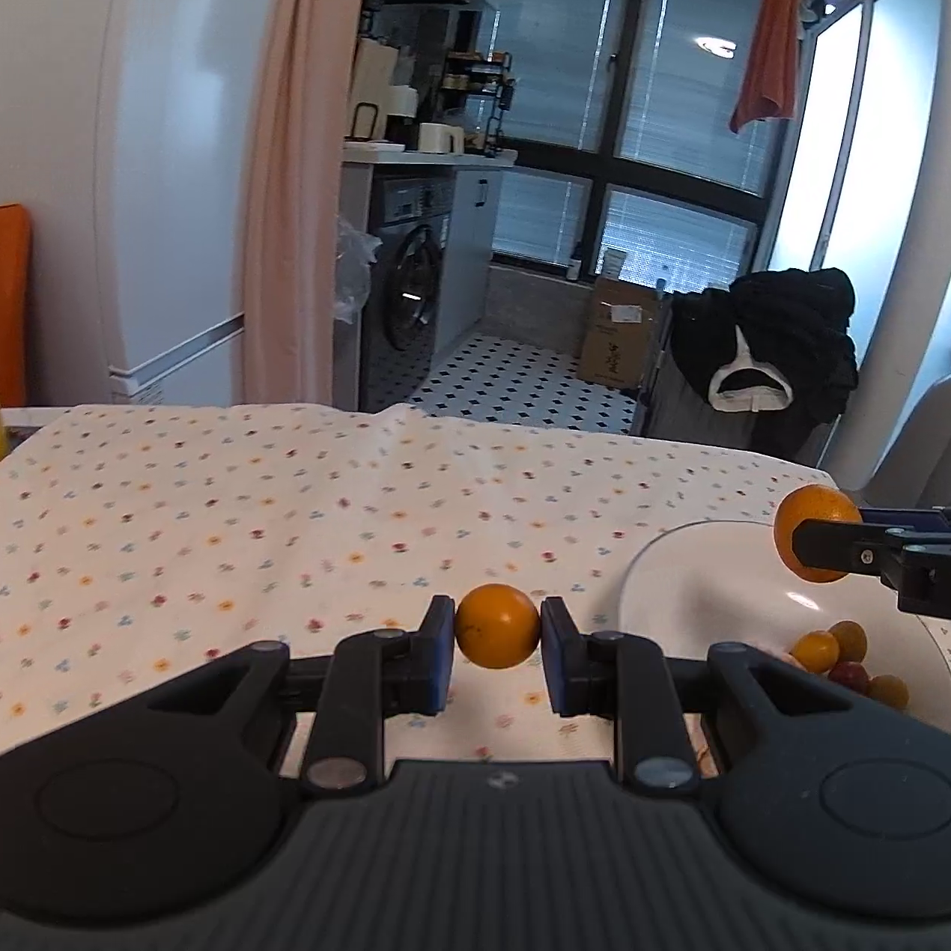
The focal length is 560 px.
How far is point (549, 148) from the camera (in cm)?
237.8
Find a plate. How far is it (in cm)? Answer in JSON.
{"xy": [694, 577], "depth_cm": 29.1}
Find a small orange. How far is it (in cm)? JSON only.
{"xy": [497, 626], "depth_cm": 13.6}
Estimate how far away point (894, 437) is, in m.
1.054
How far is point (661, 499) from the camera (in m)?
0.399
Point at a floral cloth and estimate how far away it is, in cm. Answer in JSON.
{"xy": [282, 517], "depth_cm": 31.3}
